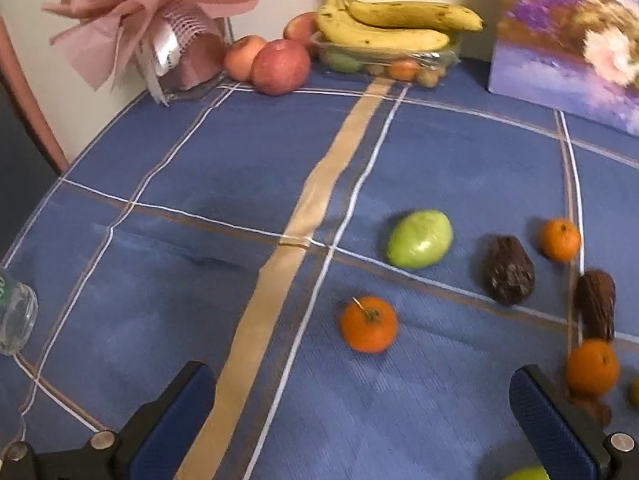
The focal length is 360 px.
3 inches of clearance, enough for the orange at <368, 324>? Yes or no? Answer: yes
